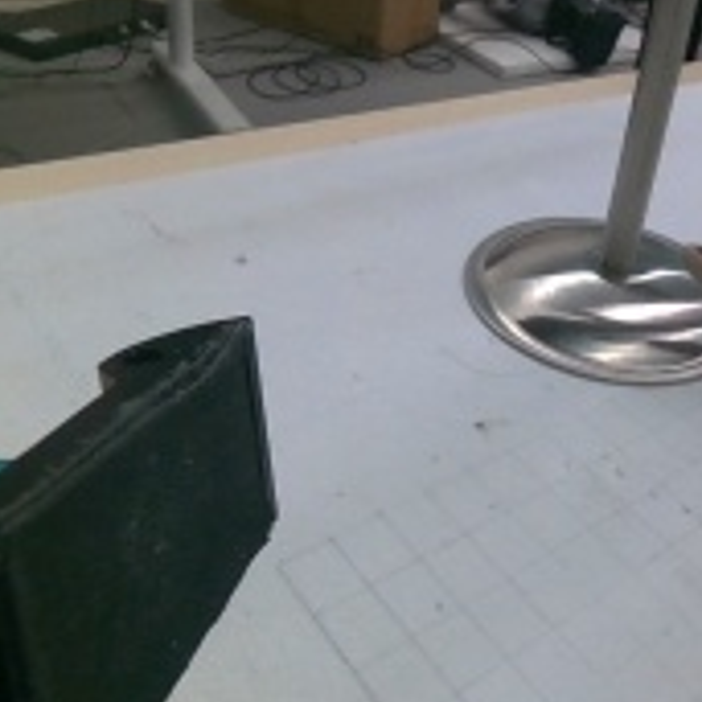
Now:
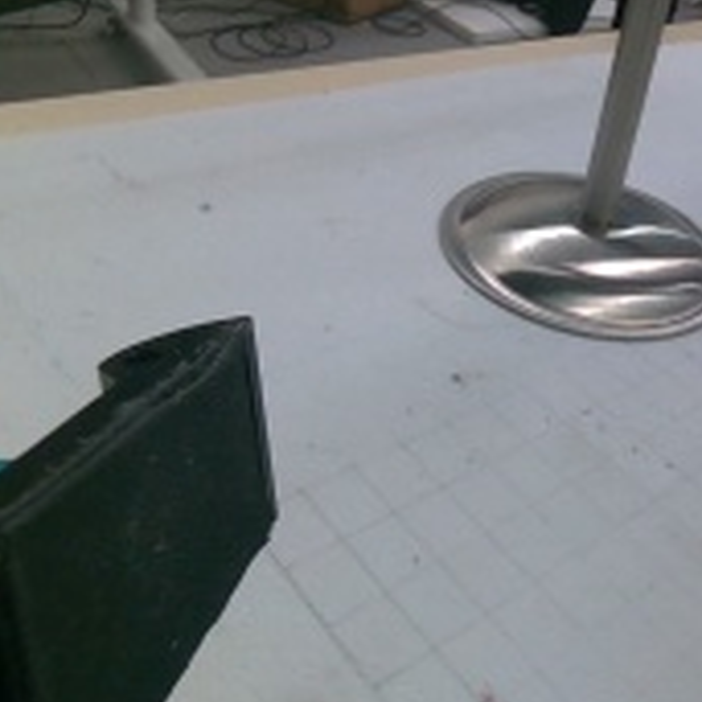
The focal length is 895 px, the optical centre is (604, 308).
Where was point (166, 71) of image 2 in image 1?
[204, 112]
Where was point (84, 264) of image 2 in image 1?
[127, 319]
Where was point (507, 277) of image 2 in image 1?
[527, 323]
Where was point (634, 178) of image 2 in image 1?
[653, 221]
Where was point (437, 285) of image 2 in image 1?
[461, 333]
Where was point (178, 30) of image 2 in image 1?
[215, 71]
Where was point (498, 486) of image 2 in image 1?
[519, 532]
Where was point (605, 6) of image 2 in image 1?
[632, 37]
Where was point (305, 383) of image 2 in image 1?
[335, 433]
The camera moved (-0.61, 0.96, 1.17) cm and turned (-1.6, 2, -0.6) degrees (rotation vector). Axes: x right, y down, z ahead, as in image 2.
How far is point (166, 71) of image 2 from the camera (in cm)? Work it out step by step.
In image 1: (204, 112)
Lens distortion: small
Corrected for the turn = (204, 112) rotated by (1.6, -2, 0.6) degrees = (165, 78)
Disparity in y = 78 - 71 = 7 px, too small to triangulate
Depth ≈ 176.4 cm
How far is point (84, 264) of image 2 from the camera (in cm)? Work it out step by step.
In image 1: (127, 319)
Lens distortion: small
Corrected for the turn = (127, 319) rotated by (1.6, -2, 0.6) degrees = (86, 289)
Disparity in y = 289 - 264 = 25 px
Pixels from centre = 289 - 308 = -19 px
Depth = (focal length * move down - pixels from centre * move ahead) / disparity = (895 * 0.96 - (-19) * 1.17) / 25 = (859.2 - (-22.23)) / 25 = 881.43 / 25 = 35.3 cm
